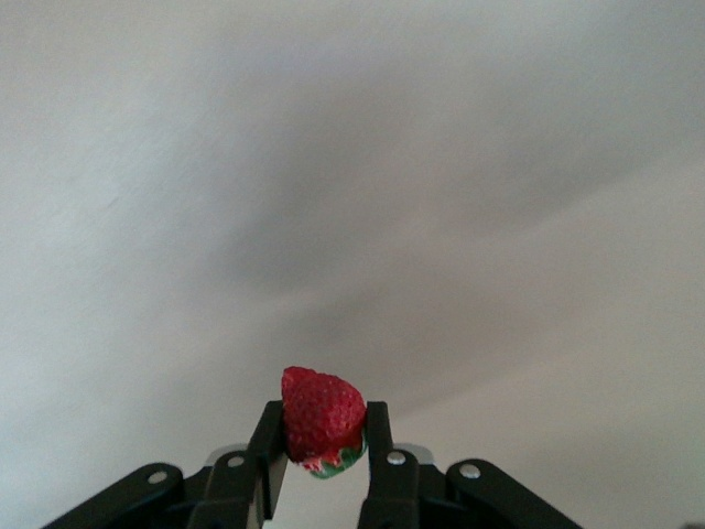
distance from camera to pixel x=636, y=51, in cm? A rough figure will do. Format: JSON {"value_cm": 18}
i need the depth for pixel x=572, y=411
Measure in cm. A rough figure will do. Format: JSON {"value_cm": 31}
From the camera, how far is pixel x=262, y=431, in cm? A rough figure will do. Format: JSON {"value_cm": 14}
